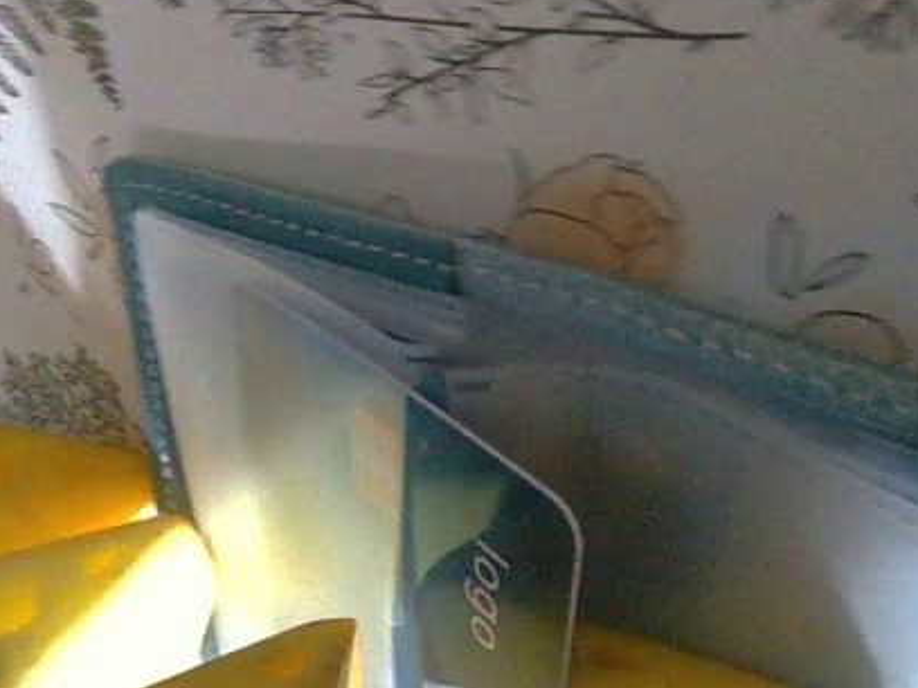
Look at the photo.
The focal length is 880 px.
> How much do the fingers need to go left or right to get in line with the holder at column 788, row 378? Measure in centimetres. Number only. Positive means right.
+3.0
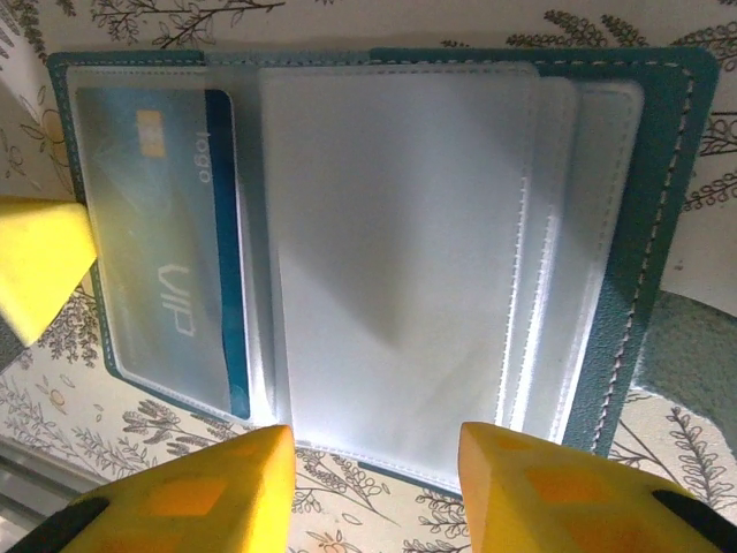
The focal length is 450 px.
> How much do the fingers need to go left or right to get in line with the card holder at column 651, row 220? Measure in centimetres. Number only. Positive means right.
+4.9
